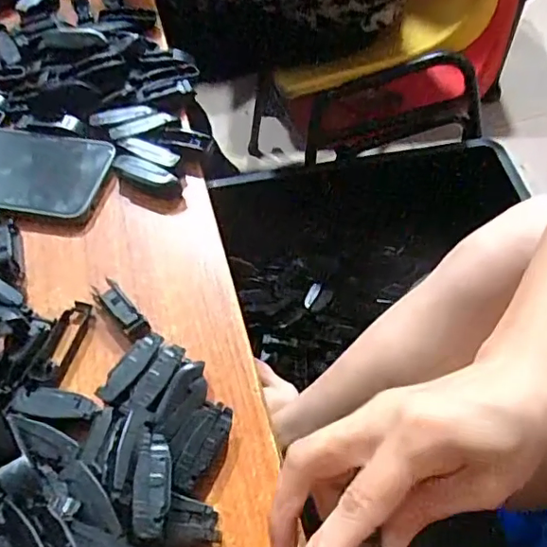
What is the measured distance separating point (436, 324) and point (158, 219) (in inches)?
8.68

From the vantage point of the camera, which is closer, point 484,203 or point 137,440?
point 137,440

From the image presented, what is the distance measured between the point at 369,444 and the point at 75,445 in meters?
0.162

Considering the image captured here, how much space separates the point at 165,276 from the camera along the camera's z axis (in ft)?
1.225

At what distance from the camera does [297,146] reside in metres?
1.251

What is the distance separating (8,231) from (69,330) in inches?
3.71

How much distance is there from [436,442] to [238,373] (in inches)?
5.88

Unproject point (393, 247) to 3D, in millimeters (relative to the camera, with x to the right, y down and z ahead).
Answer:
(188, -40, 841)

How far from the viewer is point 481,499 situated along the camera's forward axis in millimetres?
215

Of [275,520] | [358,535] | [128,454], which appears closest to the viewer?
[358,535]

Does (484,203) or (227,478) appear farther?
(484,203)

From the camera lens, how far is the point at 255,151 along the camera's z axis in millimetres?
1242

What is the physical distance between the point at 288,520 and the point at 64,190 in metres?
0.296

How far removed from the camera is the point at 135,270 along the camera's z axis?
37.5 cm

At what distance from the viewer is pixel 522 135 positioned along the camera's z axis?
4.092 feet

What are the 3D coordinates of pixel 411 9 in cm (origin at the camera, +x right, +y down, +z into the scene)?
(19.8, -37.6, 76.6)

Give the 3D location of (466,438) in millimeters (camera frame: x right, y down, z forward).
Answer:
(76, 65, 209)

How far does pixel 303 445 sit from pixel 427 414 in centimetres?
5.4

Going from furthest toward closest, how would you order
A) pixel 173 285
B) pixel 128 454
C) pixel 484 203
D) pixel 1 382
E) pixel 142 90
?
pixel 484 203
pixel 142 90
pixel 173 285
pixel 1 382
pixel 128 454

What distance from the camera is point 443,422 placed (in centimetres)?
21.0

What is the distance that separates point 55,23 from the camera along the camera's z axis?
1.716 ft

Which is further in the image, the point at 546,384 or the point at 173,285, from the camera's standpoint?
the point at 173,285

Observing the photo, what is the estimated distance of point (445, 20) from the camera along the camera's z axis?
80.7 centimetres
